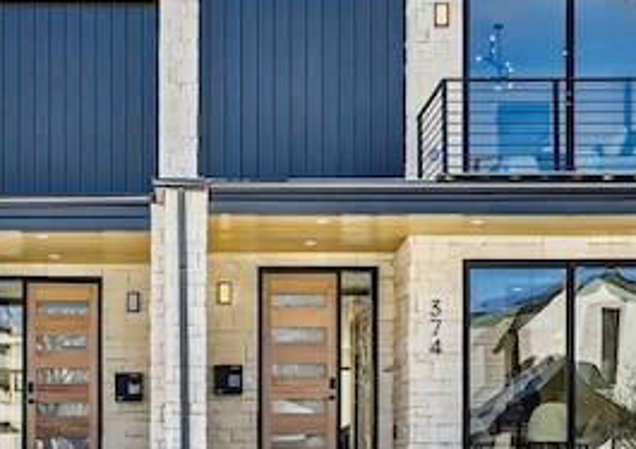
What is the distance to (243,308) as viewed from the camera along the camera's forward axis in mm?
13334

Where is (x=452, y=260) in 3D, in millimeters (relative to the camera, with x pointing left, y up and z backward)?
(-1393, -373, -12569)

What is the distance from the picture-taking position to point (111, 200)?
11.6m

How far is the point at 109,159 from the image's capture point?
1284cm

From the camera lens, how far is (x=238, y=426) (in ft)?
43.4

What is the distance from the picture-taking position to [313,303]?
13.5 metres

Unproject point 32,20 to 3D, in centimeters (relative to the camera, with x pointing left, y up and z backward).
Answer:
(319, 228, -1285)

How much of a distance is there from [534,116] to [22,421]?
6.64 m

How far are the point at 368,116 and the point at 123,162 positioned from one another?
2737mm

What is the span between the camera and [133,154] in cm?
1286

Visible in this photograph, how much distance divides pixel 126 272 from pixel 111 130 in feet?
5.53

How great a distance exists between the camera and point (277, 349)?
13359 millimetres

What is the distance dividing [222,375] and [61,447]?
6.71 feet

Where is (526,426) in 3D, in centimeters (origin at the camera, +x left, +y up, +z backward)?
(-214, -208, -1255)

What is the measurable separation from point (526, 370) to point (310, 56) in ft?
13.3

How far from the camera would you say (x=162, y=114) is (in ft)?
38.4

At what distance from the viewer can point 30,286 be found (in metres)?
13.4

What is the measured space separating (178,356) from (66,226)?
1.74 m
